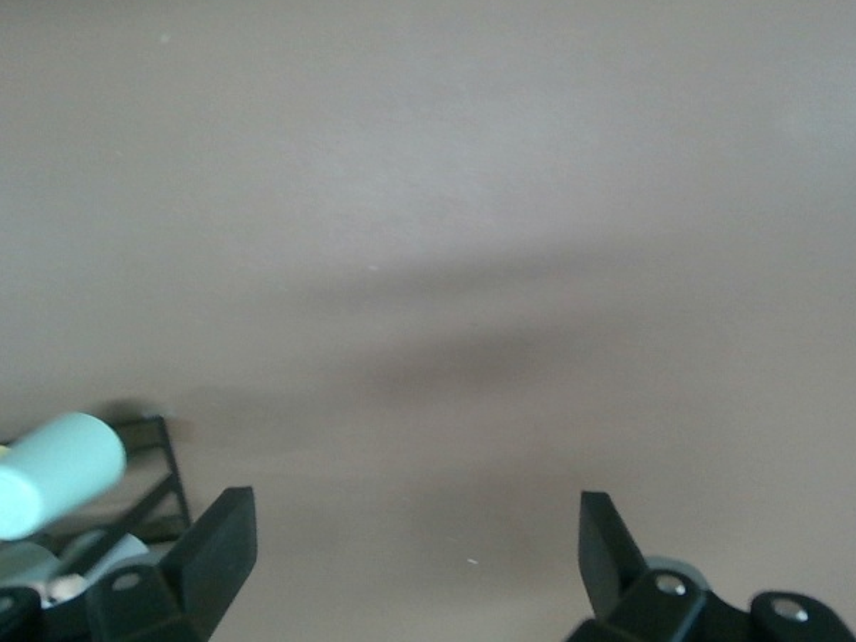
Laterally, the light blue cup at pixel (x=71, y=460) lies away from the gripper tips by 29.3 cm left.
For the fingertips to be even with the light blue cup at pixel (x=71, y=460), the arm must advance 26.1 cm.
